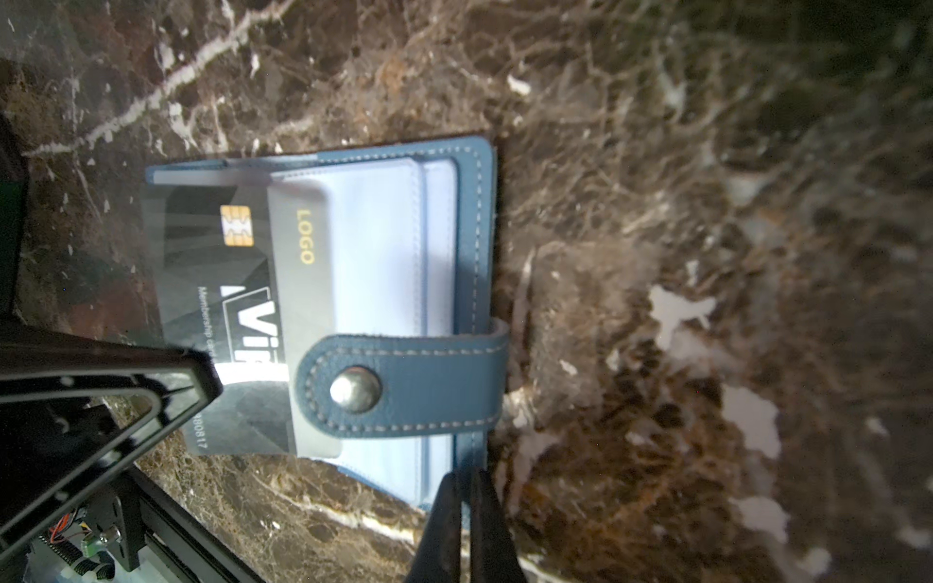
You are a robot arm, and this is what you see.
Question: Determine if the end effector, advanced 4 cm along its pointing direction, would still be short of the slate-blue card holder near 474,227.
Answer: nope

Question: The black VIP credit card near 216,282 — left of the gripper or not?
Answer: yep

Question: Need to align with the slate-blue card holder near 474,227: what's my horizontal and vertical correction in cm? Use signs: + is right and down.
Answer: 0.4, -6.7

Question: Teleop check: in the wrist view, should I jog up or down to line up with the black VIP credit card near 216,282, and how far in cm? Count down as positive.
Answer: -4.6

Question: How far away along the pointing direction is the black VIP credit card near 216,282 from the gripper fingertips in cm?
Answer: 3.5

